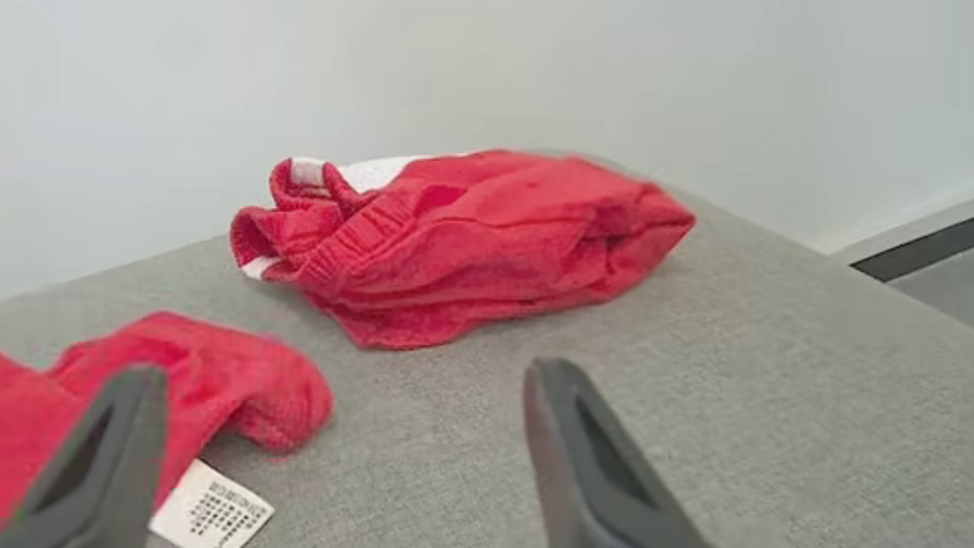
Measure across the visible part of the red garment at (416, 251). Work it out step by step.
Physical size ≈ 19.1 cm
Edge pixels: (237, 258), (679, 241)
Size in pixels = sqrt((679 - 237)^2 + (258 - 241)^2) = 442 px
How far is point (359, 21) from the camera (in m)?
0.64
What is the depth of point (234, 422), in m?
0.30
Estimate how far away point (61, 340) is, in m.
0.40
